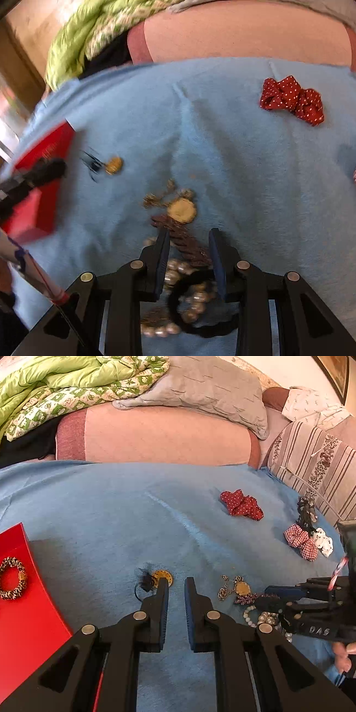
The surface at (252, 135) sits seventeen centimetres from the camera.
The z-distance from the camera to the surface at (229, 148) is seventeen centimetres.
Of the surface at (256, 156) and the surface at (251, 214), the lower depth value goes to the surface at (251, 214).
